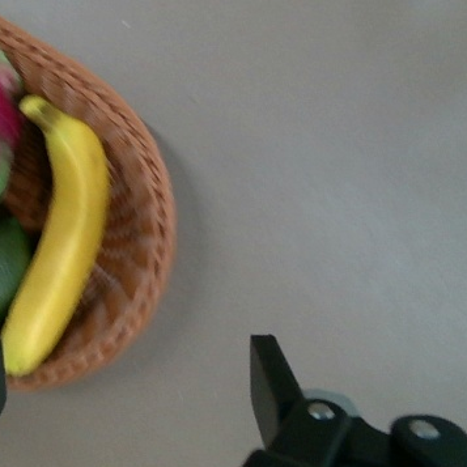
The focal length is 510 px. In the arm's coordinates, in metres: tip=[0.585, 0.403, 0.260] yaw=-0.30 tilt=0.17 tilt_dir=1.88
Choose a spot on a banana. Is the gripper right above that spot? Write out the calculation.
Banana: pixel (58, 233)
Where the gripper would land: (168, 260)
Gap right in the picture ≈ -0.080 m
Gap up in the picture ≈ 0.018 m
Picture right, in the arm's axes = (cos(yaw), sin(yaw)) = (cos(-0.30), sin(-0.30)) = (0.955, -0.296)
Picture up, in the arm's axes = (-sin(yaw), cos(yaw)) = (0.296, 0.955)
Move = gap right × picture right + gap up × picture up = -0.080 × (0.955, -0.296) + 0.018 × (0.296, 0.955) = (-0.071, 0.041) m
Target = tip + move = (0.585, 0.403) + (-0.071, 0.041) = (0.514, 0.444) m
Distance to move = √((-0.071)² + 0.041²) = 0.082 m
Lined up (within 0.02 m)? 0.082 ≥ 0.02, so no
